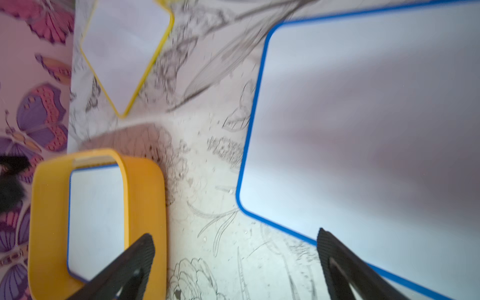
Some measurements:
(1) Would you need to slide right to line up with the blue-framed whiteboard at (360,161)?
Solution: yes
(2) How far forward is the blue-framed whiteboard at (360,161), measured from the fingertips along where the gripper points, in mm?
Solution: About 71 mm along the axis.
